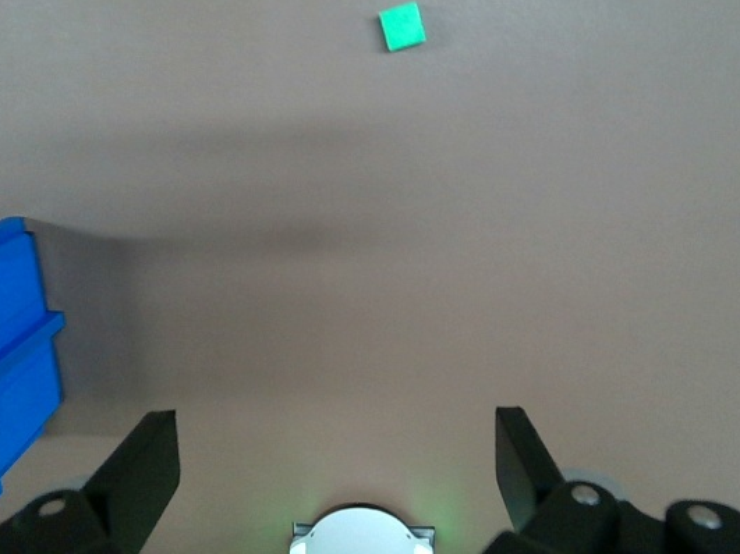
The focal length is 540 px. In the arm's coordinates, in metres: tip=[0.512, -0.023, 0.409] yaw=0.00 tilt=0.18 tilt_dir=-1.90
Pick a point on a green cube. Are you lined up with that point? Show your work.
Green cube: at (402, 21)
Spot straight below the gripper: (381, 166)
Offset right in the image ≈ 0.021 m
Offset up in the image ≈ 0.139 m
Image right, in the arm's axes = (cos(yaw), sin(yaw)) = (cos(0.00), sin(0.00)) = (1.000, 0.000)
Image up, in the arm's axes = (-sin(yaw), cos(yaw)) = (0.000, 1.000)
Move = offset right × image right + offset up × image up = 0.021 × (1.000, 0.000) + 0.139 × (0.000, 1.000) = (0.021, 0.139) m
New position = tip + move = (0.512, -0.023) + (0.021, 0.139) = (0.533, 0.116) m
Length of the move = √(0.021² + 0.139²) = 0.141 m
Lined up (within 0.02 m)? 0.141 ≥ 0.02, so no
